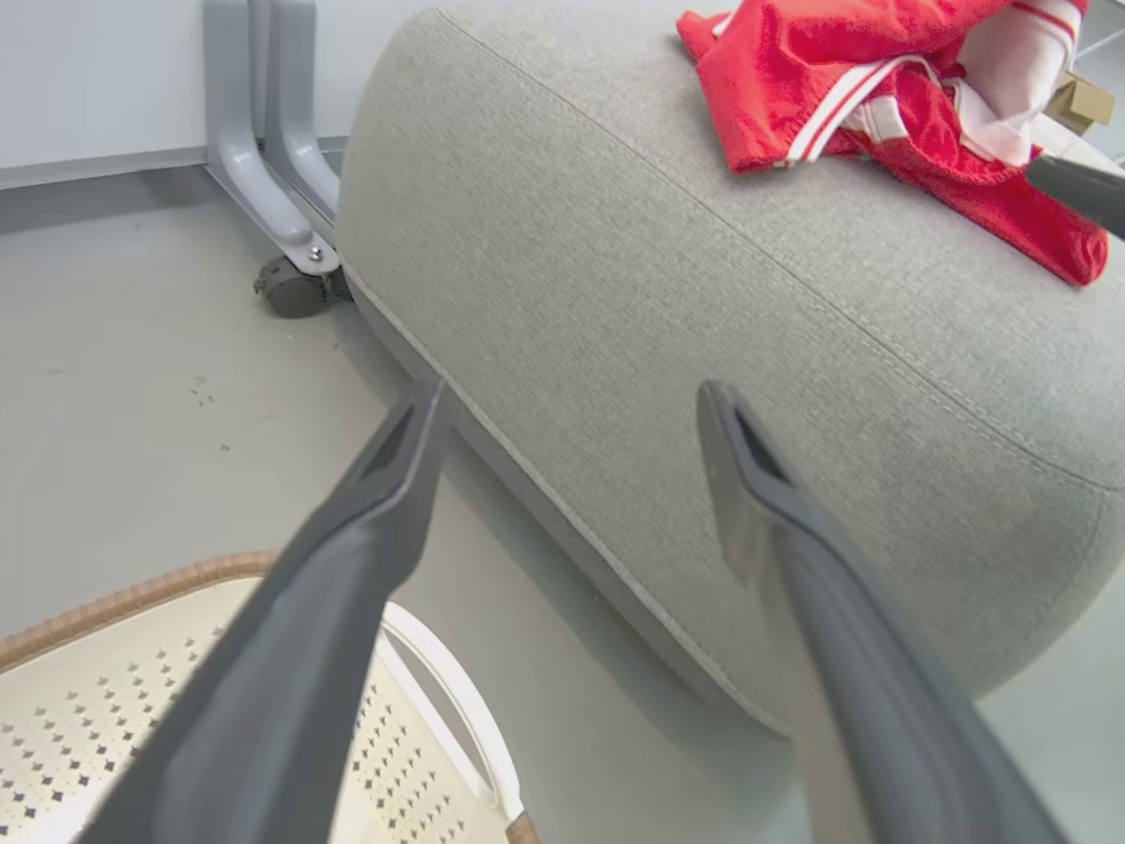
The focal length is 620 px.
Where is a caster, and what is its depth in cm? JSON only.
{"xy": [296, 291], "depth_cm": 59.5}
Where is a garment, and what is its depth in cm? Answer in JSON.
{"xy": [879, 58], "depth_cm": 32.9}
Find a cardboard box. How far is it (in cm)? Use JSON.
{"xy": [1089, 106], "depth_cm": 246.0}
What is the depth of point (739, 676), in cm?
36.2
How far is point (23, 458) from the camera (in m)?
0.434
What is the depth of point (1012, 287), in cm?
31.5
